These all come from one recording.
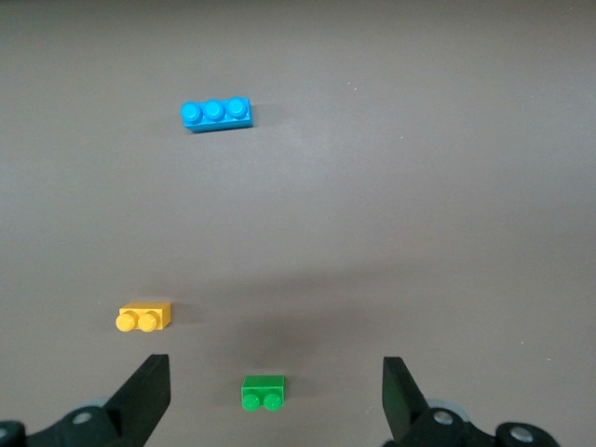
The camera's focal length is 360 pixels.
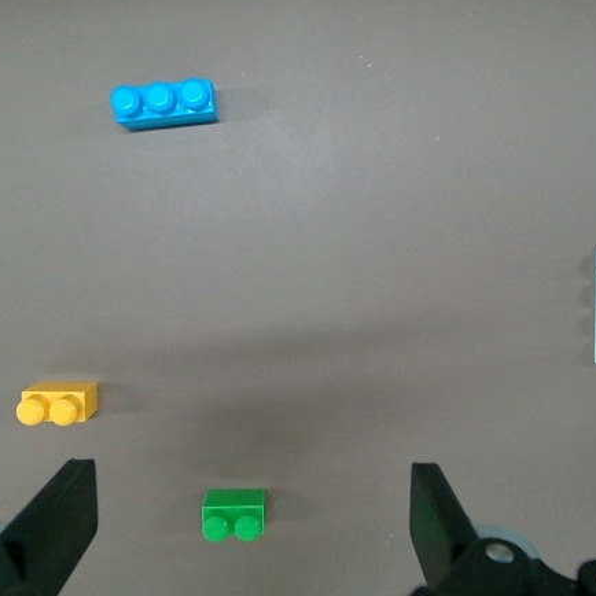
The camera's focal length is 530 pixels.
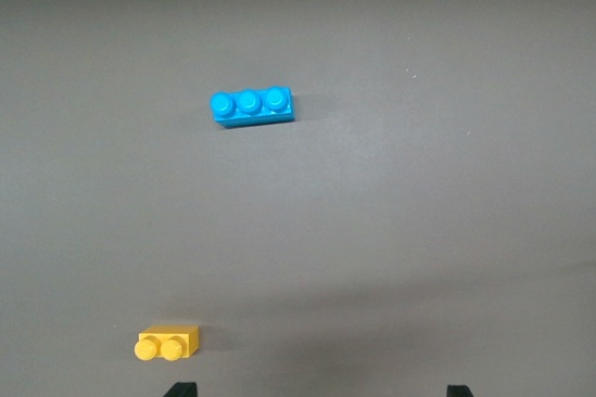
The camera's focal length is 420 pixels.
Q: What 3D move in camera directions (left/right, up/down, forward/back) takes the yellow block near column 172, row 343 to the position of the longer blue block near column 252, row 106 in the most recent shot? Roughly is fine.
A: right: 10 centimetres / up: 28 centimetres / back: 2 centimetres
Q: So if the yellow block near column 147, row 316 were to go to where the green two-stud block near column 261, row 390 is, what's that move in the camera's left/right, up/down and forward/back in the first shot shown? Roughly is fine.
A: right: 16 centimetres / down: 12 centimetres / forward: 2 centimetres
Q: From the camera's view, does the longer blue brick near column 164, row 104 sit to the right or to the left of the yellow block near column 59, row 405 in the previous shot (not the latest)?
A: right
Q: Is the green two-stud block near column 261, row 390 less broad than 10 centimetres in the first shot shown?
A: yes
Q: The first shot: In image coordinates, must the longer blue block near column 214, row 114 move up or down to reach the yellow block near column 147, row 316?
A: down
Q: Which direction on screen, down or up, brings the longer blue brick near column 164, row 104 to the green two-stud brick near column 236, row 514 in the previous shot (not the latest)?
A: down
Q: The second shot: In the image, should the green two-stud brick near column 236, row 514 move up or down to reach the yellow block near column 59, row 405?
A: up
